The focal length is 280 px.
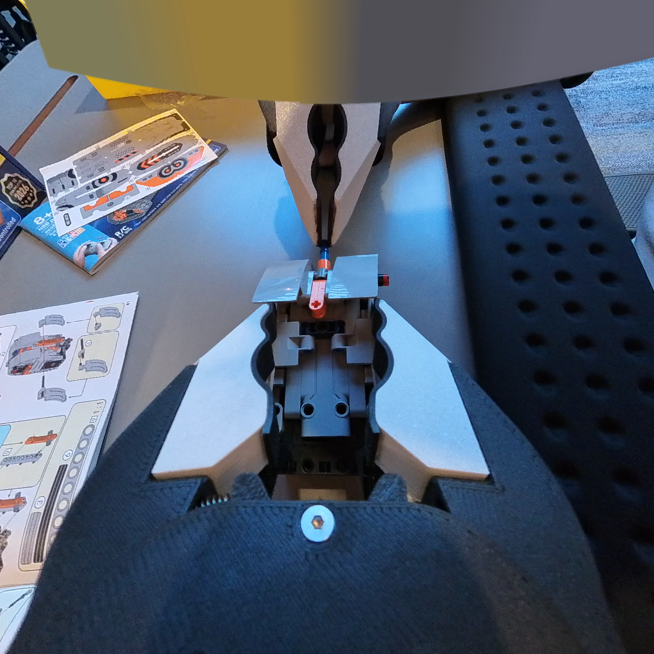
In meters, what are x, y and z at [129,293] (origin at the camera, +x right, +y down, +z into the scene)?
(-0.164, -0.028, 0.232)

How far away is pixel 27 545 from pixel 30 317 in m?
0.171

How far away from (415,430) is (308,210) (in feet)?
0.451

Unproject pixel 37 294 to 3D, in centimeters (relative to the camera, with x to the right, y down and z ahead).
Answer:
(-25.3, -2.8, 24.3)

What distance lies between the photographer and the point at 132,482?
60 mm

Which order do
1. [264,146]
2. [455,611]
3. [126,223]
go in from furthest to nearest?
[264,146] → [126,223] → [455,611]

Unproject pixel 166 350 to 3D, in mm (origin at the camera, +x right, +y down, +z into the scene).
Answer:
(-118, 17, 205)

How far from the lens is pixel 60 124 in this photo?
0.366 metres

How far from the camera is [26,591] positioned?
0.147m

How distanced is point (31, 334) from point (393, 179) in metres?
0.328

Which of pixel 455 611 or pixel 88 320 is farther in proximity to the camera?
pixel 88 320

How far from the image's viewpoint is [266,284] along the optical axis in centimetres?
15.0

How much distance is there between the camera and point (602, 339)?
0.151m

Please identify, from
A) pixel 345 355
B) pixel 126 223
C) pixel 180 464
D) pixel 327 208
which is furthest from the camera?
pixel 126 223

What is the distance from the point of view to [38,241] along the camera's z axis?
0.273 meters

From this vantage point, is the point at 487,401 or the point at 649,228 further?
the point at 649,228

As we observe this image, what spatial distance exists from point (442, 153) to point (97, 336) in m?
0.332

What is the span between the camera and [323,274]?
0.158 m

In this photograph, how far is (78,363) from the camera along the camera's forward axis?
0.207 metres

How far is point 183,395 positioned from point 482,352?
15.7cm

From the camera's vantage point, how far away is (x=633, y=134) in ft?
3.879

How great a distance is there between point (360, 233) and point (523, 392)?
0.158 meters

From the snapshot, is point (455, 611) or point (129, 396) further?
point (129, 396)
